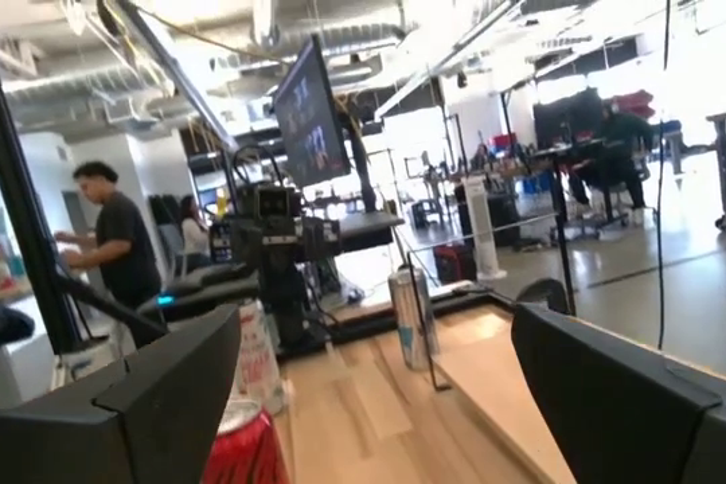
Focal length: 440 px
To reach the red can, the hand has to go left.
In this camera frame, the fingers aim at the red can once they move down.
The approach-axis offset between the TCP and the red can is 5.6 in.
